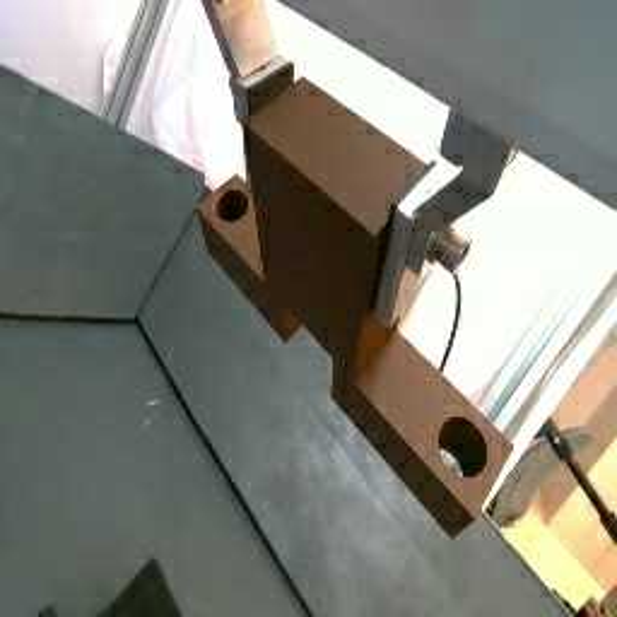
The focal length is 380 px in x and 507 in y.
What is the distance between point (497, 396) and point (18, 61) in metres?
0.976

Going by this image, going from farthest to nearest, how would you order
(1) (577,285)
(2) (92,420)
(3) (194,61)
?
1. (3) (194,61)
2. (1) (577,285)
3. (2) (92,420)

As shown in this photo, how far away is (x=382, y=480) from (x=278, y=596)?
0.494 ft

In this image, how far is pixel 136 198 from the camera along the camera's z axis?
0.541 meters

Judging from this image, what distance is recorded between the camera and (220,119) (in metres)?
0.685

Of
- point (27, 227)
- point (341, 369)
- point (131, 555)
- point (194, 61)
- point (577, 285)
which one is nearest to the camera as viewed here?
point (341, 369)

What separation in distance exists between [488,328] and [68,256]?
55.3 cm

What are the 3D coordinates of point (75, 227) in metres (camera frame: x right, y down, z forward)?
(-0.282, -0.078, 0.468)

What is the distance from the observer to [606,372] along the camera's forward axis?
6.373 feet

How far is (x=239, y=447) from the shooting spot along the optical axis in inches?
18.20

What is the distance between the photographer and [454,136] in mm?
105

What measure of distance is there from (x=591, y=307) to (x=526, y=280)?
7.6cm

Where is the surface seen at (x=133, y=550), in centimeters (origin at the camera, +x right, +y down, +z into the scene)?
(-14.6, 15.6, 32.5)

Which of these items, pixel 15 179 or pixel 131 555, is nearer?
pixel 131 555

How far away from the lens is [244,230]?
0.803ft

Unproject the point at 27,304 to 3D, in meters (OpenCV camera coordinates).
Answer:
(-0.308, -0.005, 0.420)

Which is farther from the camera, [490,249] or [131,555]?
[490,249]

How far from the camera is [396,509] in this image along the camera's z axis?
431 mm

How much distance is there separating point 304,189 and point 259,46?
0.169 feet

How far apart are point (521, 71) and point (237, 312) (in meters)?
0.500

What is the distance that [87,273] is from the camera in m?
0.480

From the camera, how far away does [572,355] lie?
0.440 m

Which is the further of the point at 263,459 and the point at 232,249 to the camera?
the point at 263,459
